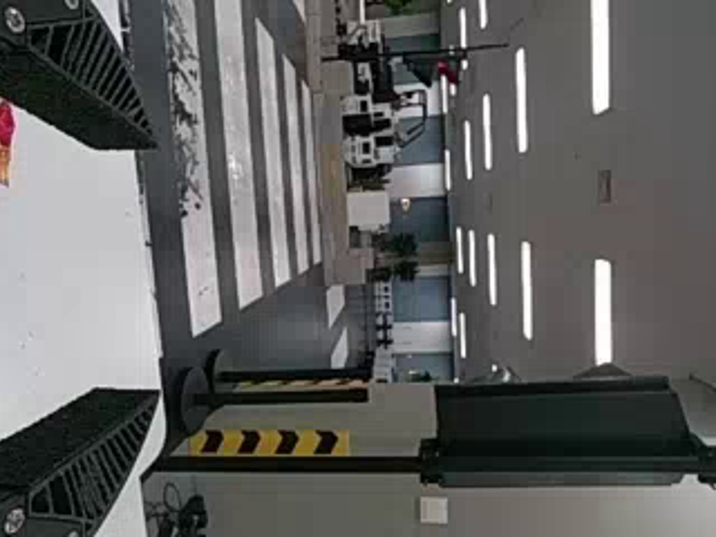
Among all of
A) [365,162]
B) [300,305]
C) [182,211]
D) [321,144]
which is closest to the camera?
[182,211]

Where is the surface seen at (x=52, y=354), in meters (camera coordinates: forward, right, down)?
(0.445, -0.292, 0.082)

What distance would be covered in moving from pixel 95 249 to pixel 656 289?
3.48 m

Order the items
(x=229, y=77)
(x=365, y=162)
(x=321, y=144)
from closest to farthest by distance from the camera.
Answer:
(x=229, y=77), (x=321, y=144), (x=365, y=162)

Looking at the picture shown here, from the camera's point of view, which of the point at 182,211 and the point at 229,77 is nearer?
the point at 182,211

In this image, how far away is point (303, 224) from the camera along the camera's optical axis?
5339 mm

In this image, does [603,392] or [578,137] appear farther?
[578,137]

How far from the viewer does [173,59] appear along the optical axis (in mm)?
2366

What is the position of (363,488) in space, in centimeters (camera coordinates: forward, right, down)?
(227.5, 2.2, 103.2)

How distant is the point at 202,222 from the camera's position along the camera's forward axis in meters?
2.64

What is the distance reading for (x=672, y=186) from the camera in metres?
2.99

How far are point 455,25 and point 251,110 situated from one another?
28.574 feet

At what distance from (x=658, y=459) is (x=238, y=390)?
2250 millimetres

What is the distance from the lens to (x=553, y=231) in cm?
519.7

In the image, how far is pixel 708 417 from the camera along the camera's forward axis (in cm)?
231.9

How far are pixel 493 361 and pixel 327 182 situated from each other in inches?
172.75

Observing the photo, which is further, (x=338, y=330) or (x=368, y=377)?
(x=338, y=330)

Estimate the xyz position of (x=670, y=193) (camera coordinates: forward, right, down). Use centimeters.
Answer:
(301.1, 186.8, -45.1)

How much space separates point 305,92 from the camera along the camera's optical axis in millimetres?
5834

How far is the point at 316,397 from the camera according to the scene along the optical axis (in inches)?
89.23

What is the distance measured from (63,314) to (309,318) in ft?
16.63

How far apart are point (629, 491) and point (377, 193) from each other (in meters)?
7.14

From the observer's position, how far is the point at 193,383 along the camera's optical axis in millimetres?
2339
